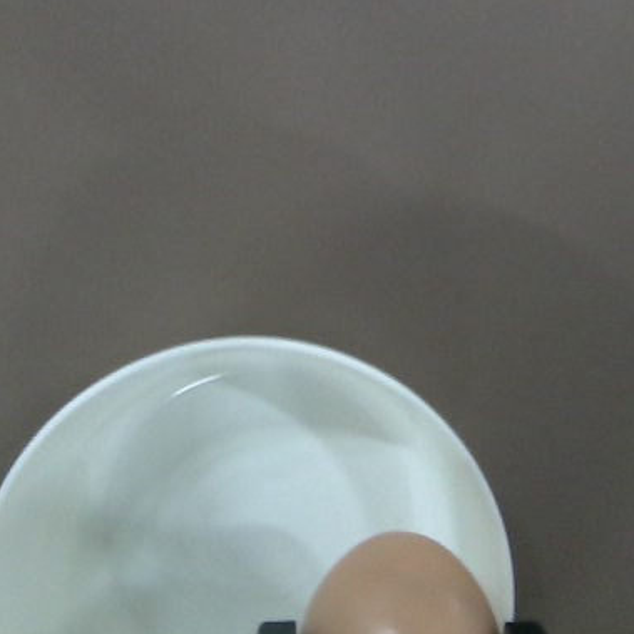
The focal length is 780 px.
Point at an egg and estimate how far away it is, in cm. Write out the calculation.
Pixel: (398, 587)
Opposite edges: (318, 585), (479, 585)
Apparent size = 479 - 318 = 161 px
Physical size: about 3.2 cm
Distance = focal length * physical size / apparent size = 780 * 3.2 / 161 = 15.5 cm
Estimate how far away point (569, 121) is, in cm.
21.6
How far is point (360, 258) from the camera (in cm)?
21.4
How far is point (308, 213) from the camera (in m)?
0.21
